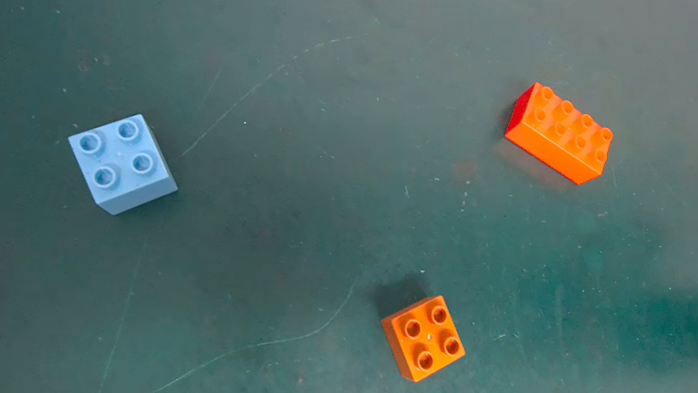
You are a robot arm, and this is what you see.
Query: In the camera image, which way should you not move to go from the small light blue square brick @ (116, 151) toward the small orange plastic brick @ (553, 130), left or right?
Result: Left
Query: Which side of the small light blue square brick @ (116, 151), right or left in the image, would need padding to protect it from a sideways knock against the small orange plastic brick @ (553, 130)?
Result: Right
